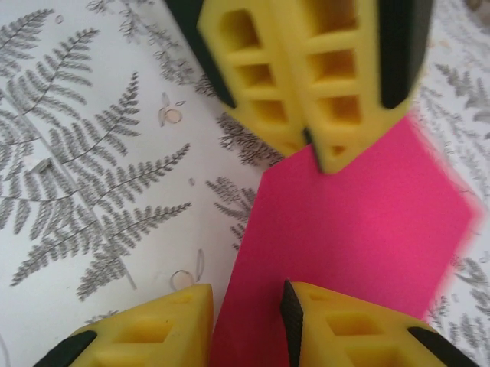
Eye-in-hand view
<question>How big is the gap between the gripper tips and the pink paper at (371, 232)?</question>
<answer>2.0 in.</answer>
